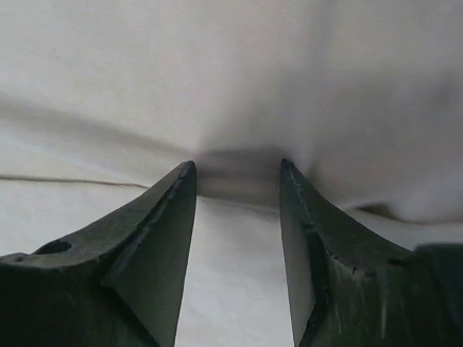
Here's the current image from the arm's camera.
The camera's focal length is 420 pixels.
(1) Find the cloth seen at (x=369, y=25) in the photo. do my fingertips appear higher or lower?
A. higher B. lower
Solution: B.
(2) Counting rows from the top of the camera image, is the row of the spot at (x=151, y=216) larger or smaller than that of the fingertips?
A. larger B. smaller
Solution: A.
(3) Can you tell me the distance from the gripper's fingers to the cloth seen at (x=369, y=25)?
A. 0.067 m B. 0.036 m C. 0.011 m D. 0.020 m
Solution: A.
